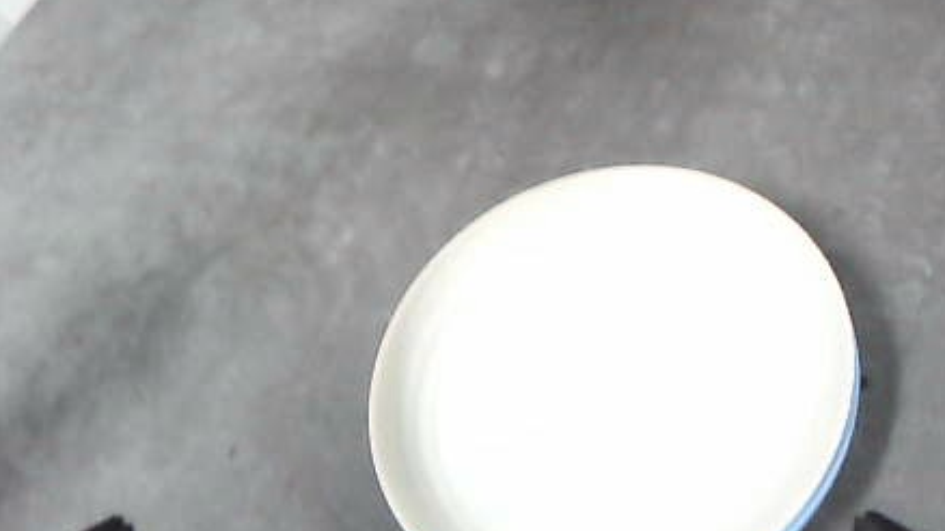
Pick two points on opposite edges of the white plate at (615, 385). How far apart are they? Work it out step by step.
Actual span ~ 20.4 cm
Edge pixels: (391, 508), (837, 285)
Apparent span = sqrt((837 - 391)**2 + (508 - 285)**2) = 499 px
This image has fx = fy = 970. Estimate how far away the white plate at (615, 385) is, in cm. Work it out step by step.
Distance from the camera = focal length * actual span / apparent span = 970 * 20.4 / 499 = 39.7 cm
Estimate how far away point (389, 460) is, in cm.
42.9
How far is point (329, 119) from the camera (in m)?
0.615
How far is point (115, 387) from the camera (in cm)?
55.1
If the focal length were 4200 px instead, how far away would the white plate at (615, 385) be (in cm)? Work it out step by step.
Distance from the camera = focal length * actual span / apparent span = 4200 * 20.4 / 499 = 171.7 cm
